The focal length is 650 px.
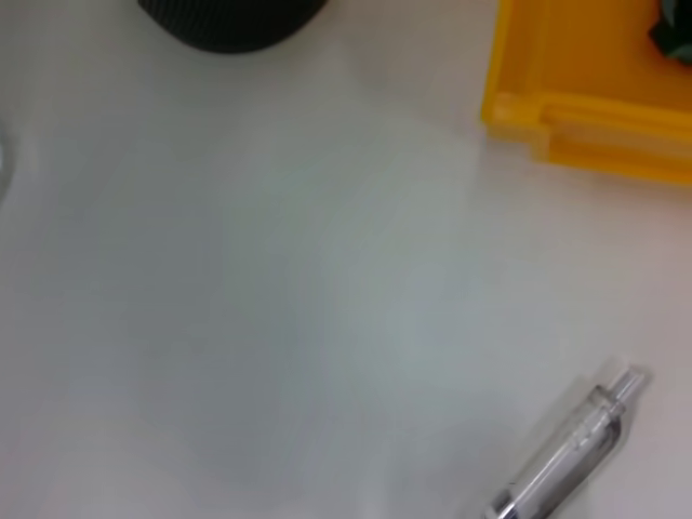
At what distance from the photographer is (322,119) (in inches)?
8.96

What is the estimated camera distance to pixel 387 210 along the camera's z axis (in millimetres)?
222

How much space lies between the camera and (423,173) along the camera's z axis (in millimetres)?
221

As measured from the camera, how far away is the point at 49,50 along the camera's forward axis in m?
0.244

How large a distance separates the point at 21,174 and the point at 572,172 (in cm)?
19.5

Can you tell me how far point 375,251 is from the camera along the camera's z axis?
0.726 ft

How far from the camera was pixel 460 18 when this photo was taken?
22.3cm

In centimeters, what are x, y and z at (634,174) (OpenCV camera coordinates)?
(7.8, -2.4, 18.2)

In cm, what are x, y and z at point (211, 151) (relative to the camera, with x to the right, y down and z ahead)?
(-5.0, -3.9, 23.2)

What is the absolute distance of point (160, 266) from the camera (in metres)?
0.231

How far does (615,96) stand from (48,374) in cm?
21.3

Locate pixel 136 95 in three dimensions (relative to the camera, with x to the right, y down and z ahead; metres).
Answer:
(-0.078, -0.060, 0.238)

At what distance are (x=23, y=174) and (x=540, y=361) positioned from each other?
0.194 metres

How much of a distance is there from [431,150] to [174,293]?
0.334 ft

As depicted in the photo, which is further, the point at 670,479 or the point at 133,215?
the point at 133,215

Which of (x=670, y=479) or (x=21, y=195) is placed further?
(x=21, y=195)

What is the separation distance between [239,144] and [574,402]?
0.464 ft

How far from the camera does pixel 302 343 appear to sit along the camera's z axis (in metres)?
0.222

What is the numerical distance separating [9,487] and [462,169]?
19.3 centimetres

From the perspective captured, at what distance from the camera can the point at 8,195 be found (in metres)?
0.242
